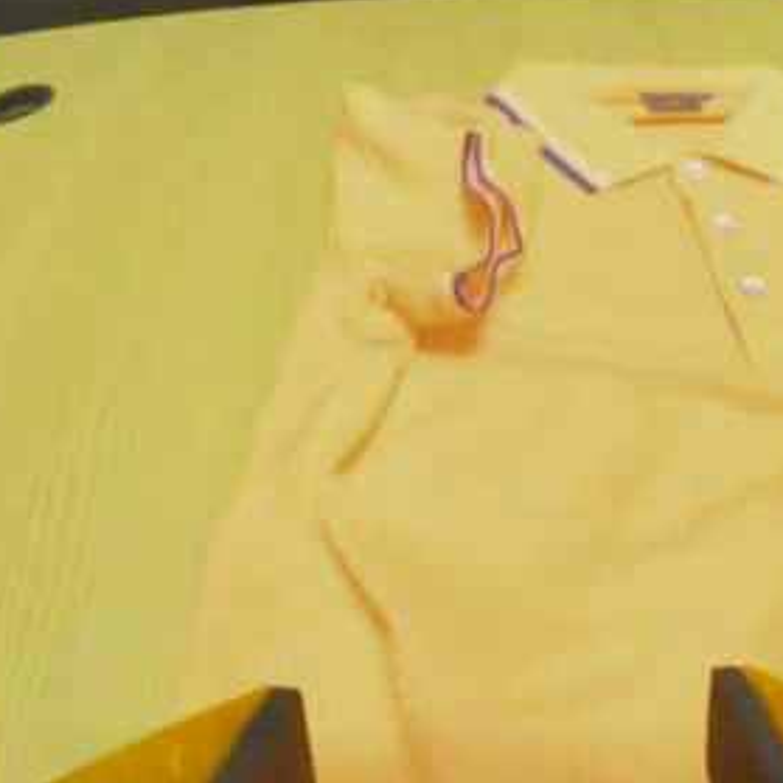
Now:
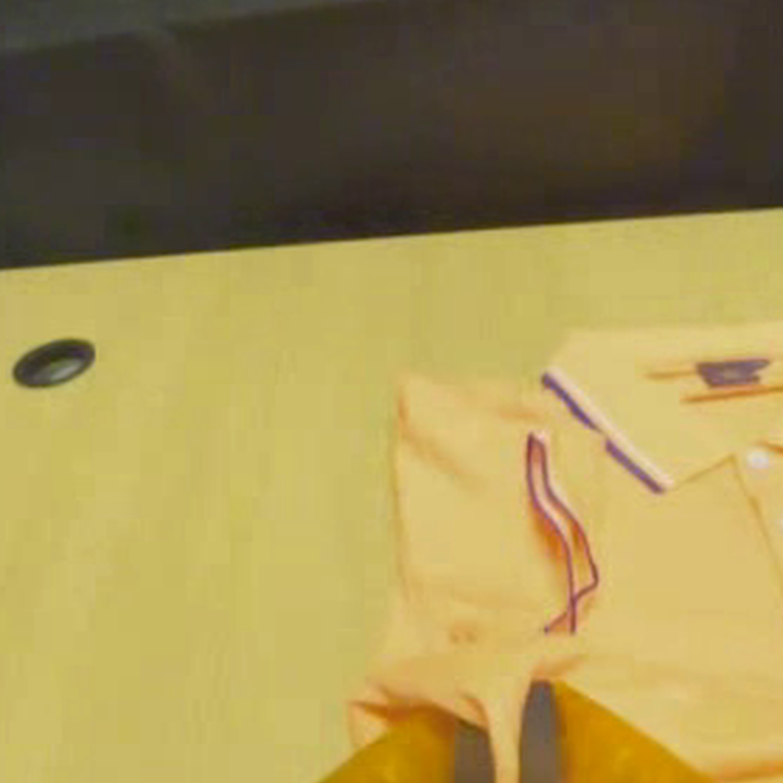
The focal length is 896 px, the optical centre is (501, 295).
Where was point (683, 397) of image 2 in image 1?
[625, 118]
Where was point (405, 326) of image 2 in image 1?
[358, 72]
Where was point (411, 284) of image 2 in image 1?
[367, 42]
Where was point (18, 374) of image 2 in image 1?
out of view
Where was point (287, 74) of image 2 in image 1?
out of view
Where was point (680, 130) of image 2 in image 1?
out of view
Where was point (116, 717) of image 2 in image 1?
[32, 388]
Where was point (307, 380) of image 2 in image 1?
[257, 113]
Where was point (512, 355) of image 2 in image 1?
[461, 93]
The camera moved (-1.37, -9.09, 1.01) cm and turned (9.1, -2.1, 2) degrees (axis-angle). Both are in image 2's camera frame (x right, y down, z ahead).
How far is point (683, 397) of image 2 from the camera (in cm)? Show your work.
Match in image 1: (625, 118)
Lens distortion: too large to triangulate
Depth by eye ≈ 45.8 cm
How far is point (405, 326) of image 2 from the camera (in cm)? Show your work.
Match in image 1: (358, 72)
Lens distortion: too large to triangulate
Depth by eye ≈ 55.7 cm
